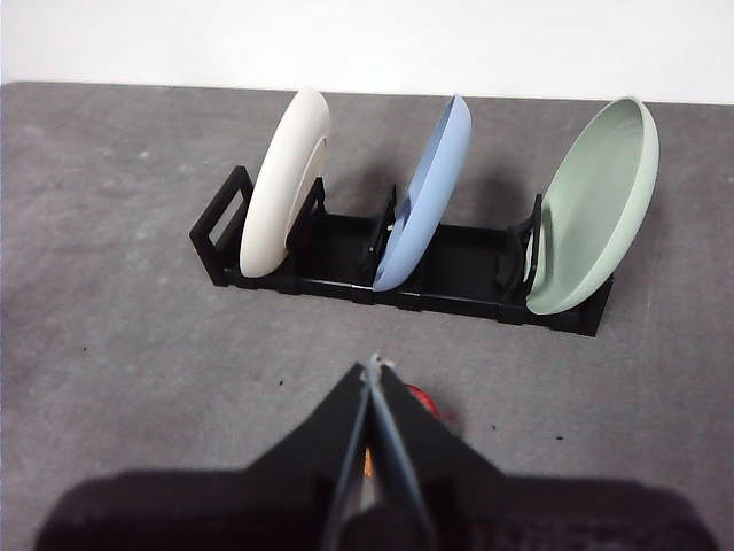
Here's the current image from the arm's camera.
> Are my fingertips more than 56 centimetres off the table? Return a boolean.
false
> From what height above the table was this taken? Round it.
~42 centimetres
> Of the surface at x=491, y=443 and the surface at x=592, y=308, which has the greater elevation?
the surface at x=592, y=308
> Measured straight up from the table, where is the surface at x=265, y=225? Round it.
~12 centimetres
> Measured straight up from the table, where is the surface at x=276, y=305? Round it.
~0 centimetres
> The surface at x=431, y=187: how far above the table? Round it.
~16 centimetres
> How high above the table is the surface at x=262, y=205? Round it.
~14 centimetres
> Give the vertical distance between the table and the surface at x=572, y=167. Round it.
~7 centimetres
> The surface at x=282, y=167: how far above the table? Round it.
~17 centimetres
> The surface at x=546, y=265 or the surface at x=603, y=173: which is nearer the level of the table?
the surface at x=546, y=265
